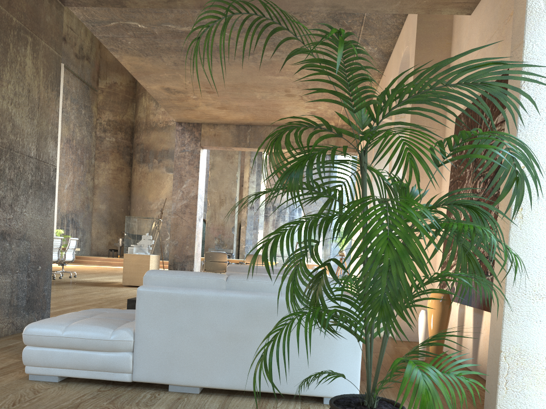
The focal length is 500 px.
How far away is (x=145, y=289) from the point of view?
2.92m

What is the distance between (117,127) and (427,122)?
937 inches

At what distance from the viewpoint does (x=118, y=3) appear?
5.24 metres

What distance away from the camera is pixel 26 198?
15.2ft

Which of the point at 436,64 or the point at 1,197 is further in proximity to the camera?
the point at 1,197

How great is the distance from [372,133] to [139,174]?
25593 mm

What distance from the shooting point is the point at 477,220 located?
1.76 m

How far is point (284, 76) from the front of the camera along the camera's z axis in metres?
8.68

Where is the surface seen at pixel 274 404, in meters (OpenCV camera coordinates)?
(0.01, 1.14, 2.72)

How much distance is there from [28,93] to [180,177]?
23.5 ft

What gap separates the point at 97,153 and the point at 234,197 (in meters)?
11.0

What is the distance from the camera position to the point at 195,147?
1190 cm

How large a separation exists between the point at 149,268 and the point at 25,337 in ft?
26.1

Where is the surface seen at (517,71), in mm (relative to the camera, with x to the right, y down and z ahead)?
(826, -445, 1769)

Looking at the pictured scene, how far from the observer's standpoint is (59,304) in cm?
682

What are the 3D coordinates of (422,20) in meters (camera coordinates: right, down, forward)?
(1.62, -1.97, 5.75)

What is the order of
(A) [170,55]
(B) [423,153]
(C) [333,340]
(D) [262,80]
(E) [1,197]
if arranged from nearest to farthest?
(B) [423,153]
(C) [333,340]
(E) [1,197]
(A) [170,55]
(D) [262,80]

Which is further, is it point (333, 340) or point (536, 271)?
point (333, 340)

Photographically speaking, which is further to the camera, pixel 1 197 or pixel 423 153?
pixel 1 197

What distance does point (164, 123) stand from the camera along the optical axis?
2600 centimetres

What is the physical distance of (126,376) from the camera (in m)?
2.87

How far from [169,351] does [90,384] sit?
0.54m

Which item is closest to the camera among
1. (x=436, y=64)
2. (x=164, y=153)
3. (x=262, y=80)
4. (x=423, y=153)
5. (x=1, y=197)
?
(x=423, y=153)
